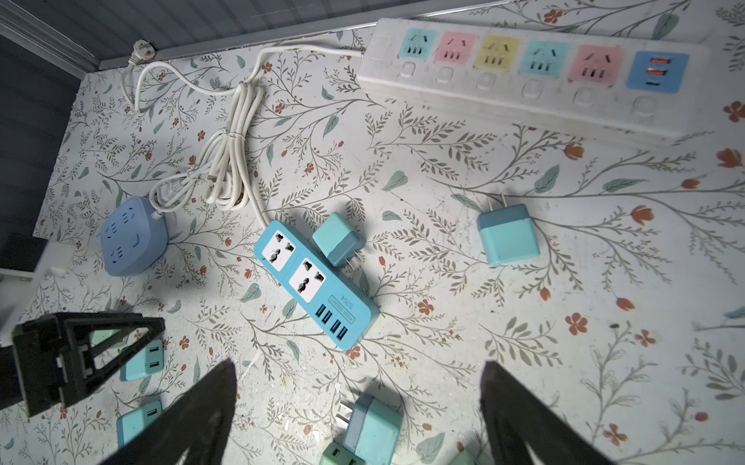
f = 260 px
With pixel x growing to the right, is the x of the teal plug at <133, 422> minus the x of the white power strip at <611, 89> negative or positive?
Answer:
Negative
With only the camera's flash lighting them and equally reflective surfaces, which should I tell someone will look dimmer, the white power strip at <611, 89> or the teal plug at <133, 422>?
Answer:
The teal plug
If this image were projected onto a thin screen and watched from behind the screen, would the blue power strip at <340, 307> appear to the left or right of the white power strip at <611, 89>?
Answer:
Right
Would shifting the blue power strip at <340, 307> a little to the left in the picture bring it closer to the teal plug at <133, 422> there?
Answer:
Yes
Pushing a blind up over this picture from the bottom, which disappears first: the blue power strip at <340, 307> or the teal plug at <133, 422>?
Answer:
The teal plug
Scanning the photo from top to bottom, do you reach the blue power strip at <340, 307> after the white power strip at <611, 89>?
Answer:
Yes
